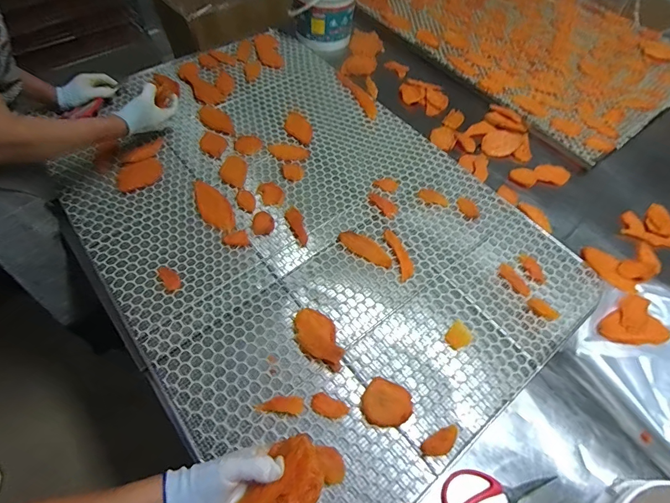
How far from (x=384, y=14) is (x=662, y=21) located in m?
1.20

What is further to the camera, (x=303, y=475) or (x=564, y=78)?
(x=564, y=78)

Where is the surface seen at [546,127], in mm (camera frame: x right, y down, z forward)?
(544, -320, 962)

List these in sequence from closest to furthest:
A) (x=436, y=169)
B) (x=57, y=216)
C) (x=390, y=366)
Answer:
(x=390, y=366), (x=57, y=216), (x=436, y=169)

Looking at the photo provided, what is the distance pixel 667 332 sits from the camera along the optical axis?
684 mm

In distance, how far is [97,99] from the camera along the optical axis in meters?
0.94

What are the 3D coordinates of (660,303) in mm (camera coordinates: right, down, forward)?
(643, 103, 736)

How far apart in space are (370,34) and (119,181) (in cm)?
85.3

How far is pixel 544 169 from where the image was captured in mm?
907

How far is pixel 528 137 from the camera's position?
95.8 centimetres

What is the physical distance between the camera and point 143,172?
832 mm

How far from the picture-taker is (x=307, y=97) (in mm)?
1018

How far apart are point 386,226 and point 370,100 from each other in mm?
418

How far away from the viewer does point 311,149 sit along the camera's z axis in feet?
3.01

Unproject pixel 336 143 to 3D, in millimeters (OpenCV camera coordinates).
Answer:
(5, -269, 937)

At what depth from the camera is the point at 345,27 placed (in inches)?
43.66

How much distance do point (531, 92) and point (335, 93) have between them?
1.795 feet

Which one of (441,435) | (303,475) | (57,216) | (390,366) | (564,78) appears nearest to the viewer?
(303,475)

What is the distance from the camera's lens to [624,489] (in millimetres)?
424

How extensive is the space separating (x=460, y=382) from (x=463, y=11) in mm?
1220

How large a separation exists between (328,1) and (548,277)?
913mm

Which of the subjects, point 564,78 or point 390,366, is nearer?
point 390,366

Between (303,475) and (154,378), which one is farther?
(154,378)
